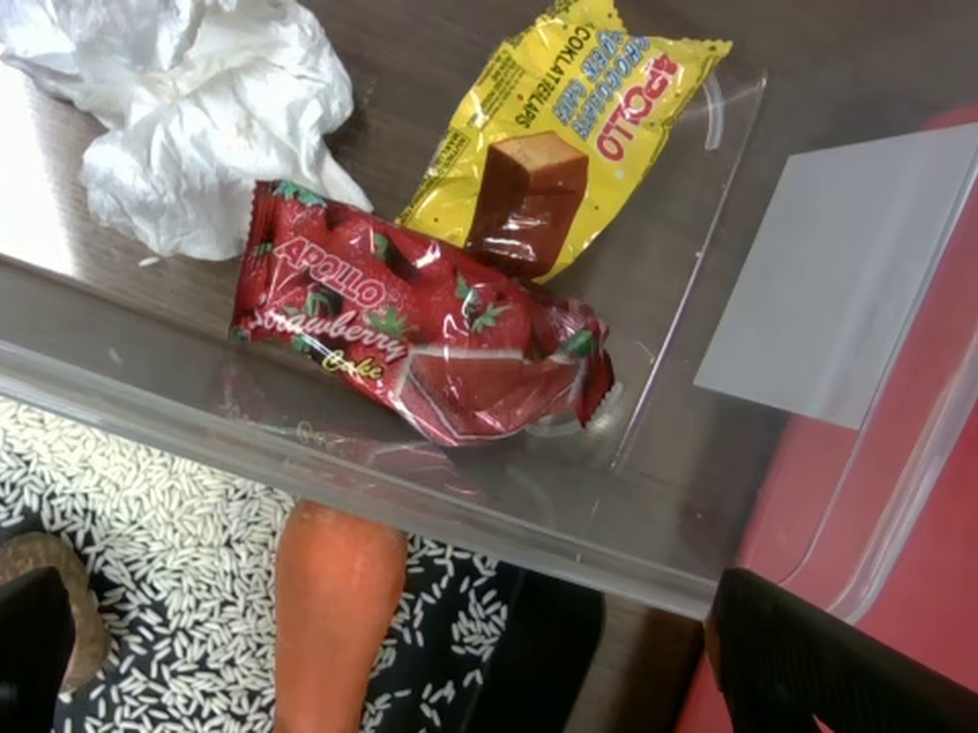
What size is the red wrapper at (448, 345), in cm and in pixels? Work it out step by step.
Actual size ~ 10.7 cm
Edges: (244, 255), (594, 410)
Size in the image = sqrt((594 - 244)**2 + (410 - 255)**2) = 383 px
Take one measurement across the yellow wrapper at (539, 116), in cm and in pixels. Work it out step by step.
Actual size ~ 5.3 cm
Edges: (481, 76), (638, 183)
Size in the image = sqrt((638 - 481)**2 + (183 - 76)**2) = 190 px
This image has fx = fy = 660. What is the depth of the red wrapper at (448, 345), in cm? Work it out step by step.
Depth = focal length * actual size / size in the image = 660 * 10.7 / 383 = 18.4 cm
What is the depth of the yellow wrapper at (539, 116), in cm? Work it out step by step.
Depth = focal length * actual size / size in the image = 660 * 5.3 / 190 = 18.4 cm
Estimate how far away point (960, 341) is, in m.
0.147
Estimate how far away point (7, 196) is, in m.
0.194
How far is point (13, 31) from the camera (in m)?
0.166
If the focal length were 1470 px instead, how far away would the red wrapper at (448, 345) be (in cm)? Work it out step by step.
Depth = focal length * actual size / size in the image = 1470 * 10.7 / 383 = 41.1 cm
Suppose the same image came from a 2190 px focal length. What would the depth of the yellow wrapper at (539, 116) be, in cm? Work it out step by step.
Depth = focal length * actual size / size in the image = 2190 * 5.3 / 190 = 61.1 cm
